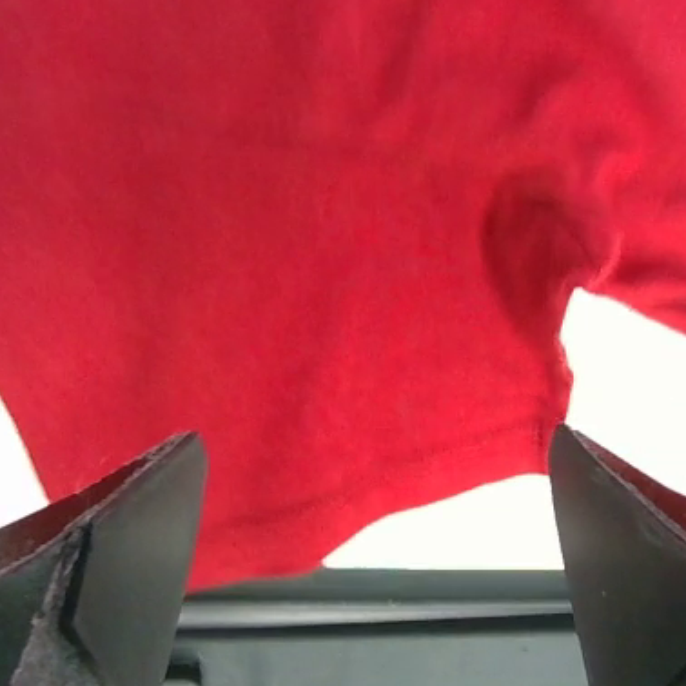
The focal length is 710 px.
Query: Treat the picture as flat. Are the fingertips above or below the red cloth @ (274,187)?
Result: The fingertips appear below the red cloth @ (274,187) in the picture.
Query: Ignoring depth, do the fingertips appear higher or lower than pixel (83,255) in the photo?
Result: The fingertips are lower in the photo.
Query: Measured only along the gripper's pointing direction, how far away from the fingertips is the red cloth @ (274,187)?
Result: 9.6 cm from the fingertips.
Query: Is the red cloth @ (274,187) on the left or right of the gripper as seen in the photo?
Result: Hmm, left.
